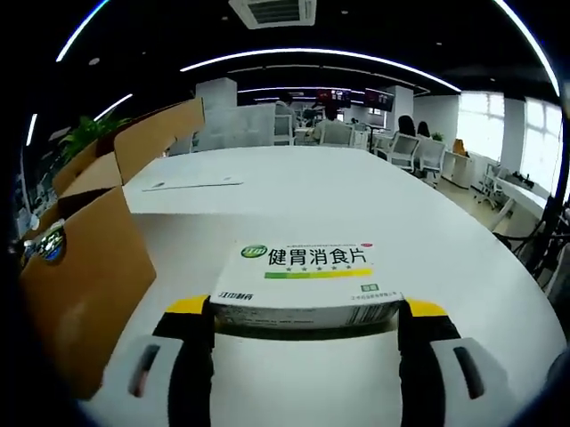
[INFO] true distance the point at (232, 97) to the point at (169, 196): 5260 mm
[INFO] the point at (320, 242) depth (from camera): 191 mm
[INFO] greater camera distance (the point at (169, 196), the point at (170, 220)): The point at (169, 196)
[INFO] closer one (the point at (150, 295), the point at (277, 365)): The point at (277, 365)
